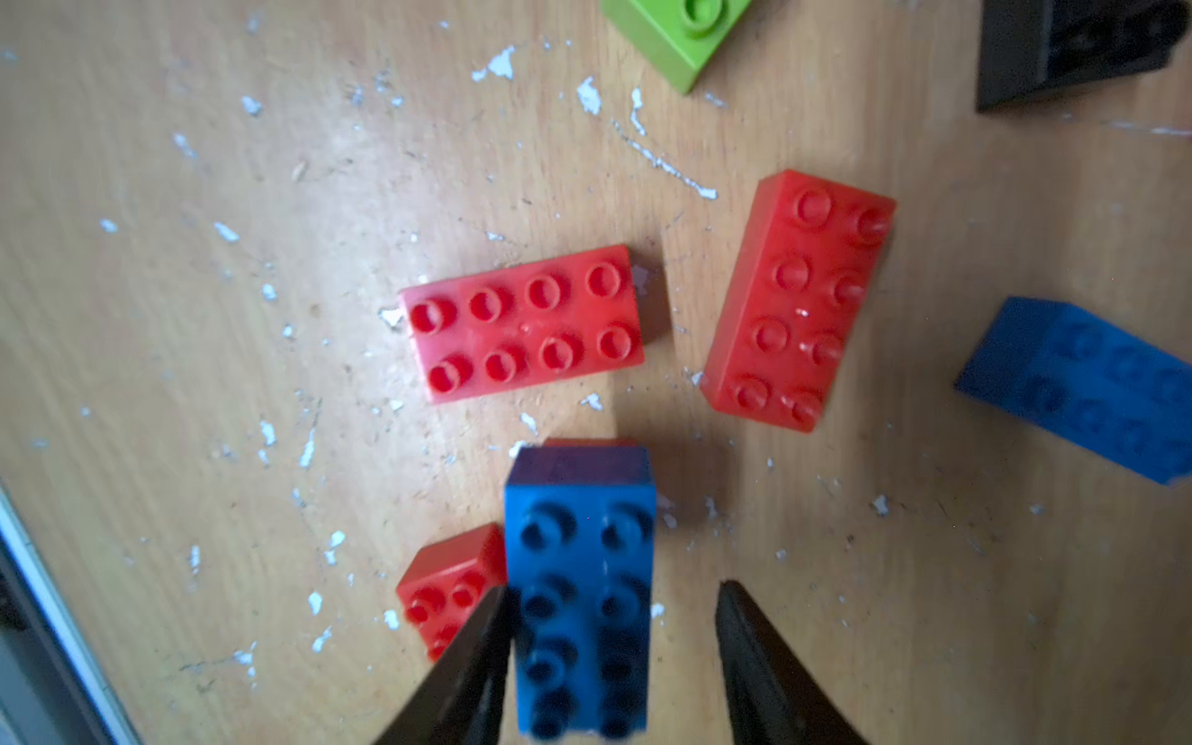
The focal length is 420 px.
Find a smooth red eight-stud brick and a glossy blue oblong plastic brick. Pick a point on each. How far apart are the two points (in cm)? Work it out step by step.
Smooth red eight-stud brick: at (525, 323), depth ≈ 11.4 cm
Glossy blue oblong plastic brick: at (580, 534), depth ≈ 8.6 cm
Gap across the image ≈ 4.7 cm
Depth gap = 11.4 - 8.6 = 2.8 cm
Distance = √(gap across the image² + depth gap²) = √(4.7² + 2.8²) = 5.5 cm
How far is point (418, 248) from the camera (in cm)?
12.7
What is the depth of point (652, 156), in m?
0.121
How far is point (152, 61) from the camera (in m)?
0.115
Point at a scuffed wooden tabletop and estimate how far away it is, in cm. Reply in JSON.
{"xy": [194, 290], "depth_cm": 13.1}
